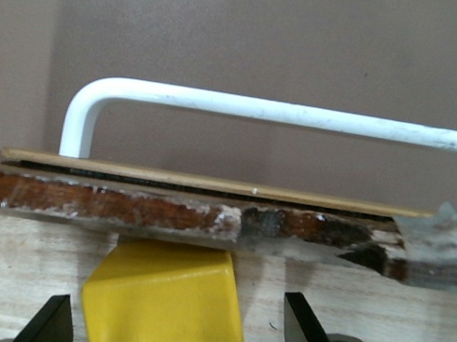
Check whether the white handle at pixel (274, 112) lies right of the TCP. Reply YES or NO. YES
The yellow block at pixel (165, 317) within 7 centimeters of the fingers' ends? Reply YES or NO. YES
